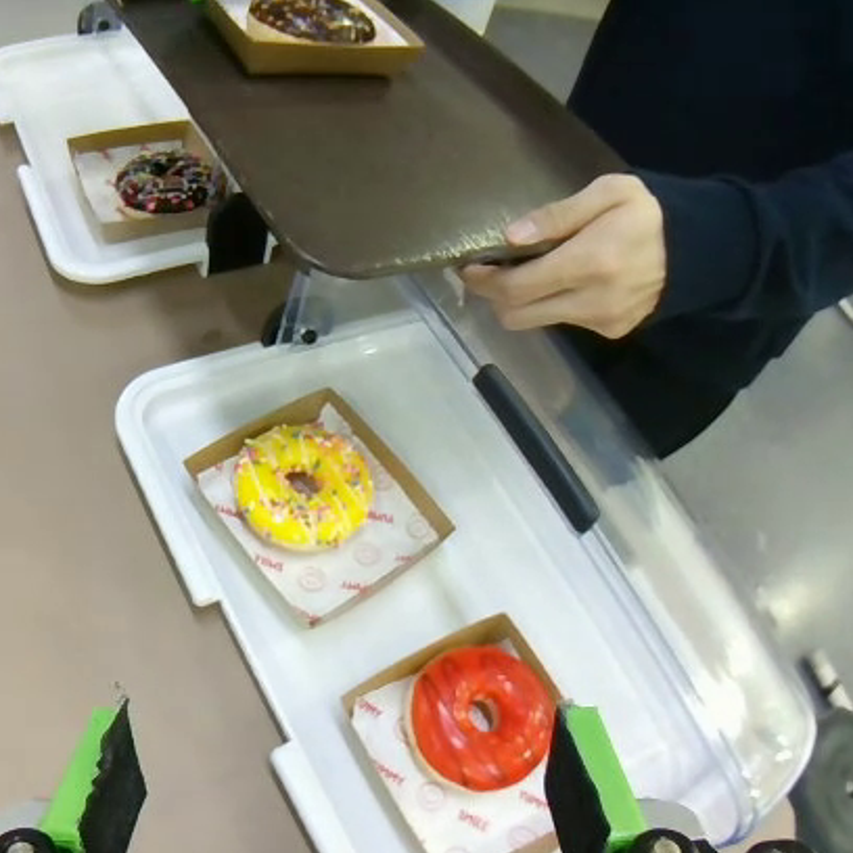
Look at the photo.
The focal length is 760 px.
Input: Wedging a spacer between the yellow donut at (300, 477) and the red-glazed donut at (467, 686), should it be placed just left or right of the yellow donut at (300, 477) in the image?
Output: right
Input: If the red-glazed donut at (467, 686) were in the middle of the frame, which direction, right or left, would the camera turn to put the yellow donut at (300, 477) there instead?
Output: left
